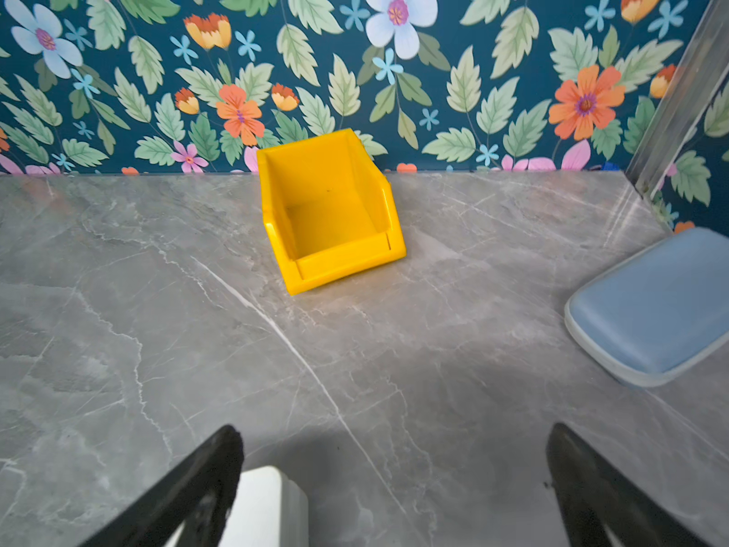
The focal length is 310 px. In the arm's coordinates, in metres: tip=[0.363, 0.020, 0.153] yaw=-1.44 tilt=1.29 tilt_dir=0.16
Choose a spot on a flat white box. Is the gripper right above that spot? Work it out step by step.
Flat white box: pixel (264, 502)
Going straight down, the gripper lands at: (400, 526)
Offset right in the image: about -0.066 m
Offset up in the image: about 0.003 m
Image right, in the arm's axes = (cos(yaw), sin(yaw)) = (cos(-1.44), sin(-1.44)) = (0.130, -0.991)
Image up, in the arm's axes = (-sin(yaw), cos(yaw)) = (0.991, 0.130)
Move = offset right * image right + offset up * image up = -0.066 * (0.130, -0.991) + 0.003 * (0.991, 0.130) = (-0.006, 0.066) m
Target = tip + move = (0.363, 0.020) + (-0.006, 0.066) = (0.357, 0.086) m
Distance to move = sqrt((-0.006)^2 + 0.066^2) = 0.066 m
Lined up (within 0.02 m)? 0.066 >= 0.02, so no
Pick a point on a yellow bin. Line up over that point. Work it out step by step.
Yellow bin: pixel (331, 213)
Going straight down, the gripper lands at: (400, 526)
Offset right in the image: about -0.075 m
Offset up in the image: about 0.298 m
Image right, in the arm's axes = (cos(yaw), sin(yaw)) = (cos(-1.44), sin(-1.44)) = (0.130, -0.991)
Image up, in the arm's axes = (-sin(yaw), cos(yaw)) = (0.991, 0.130)
Move = offset right * image right + offset up * image up = -0.075 * (0.130, -0.991) + 0.298 * (0.991, 0.130) = (0.286, 0.113) m
Target = tip + move = (0.363, 0.020) + (0.286, 0.113) = (0.649, 0.133) m
Distance to move = sqrt(0.286^2 + 0.113^2) = 0.308 m
Lined up before moving (within 0.02 m)? 0.308 >= 0.02, so no
